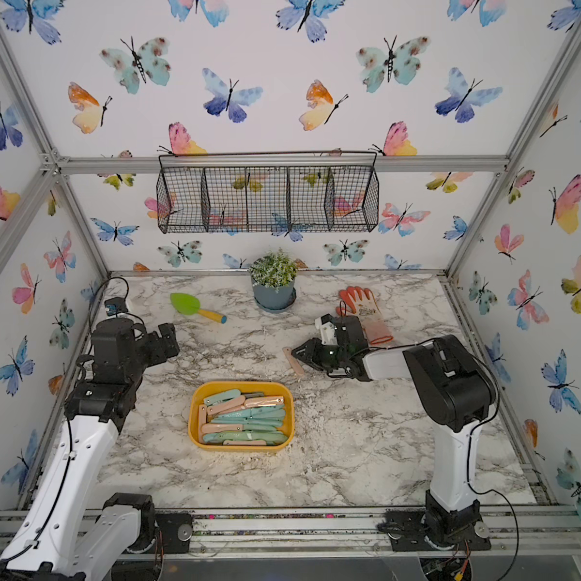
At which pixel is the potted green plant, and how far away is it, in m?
(273, 274), 1.010 m
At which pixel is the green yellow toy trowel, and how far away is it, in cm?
(187, 303), 116.1 cm
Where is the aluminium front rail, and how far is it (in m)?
(265, 531), 0.767 m
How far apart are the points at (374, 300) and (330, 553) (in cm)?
68.7
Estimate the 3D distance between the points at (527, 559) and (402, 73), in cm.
107.0
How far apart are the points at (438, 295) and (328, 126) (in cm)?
63.7
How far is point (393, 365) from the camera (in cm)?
68.1
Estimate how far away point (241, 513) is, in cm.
78.5
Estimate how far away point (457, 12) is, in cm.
72.9
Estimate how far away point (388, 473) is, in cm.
83.2
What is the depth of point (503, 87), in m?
0.838
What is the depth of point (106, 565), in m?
0.533
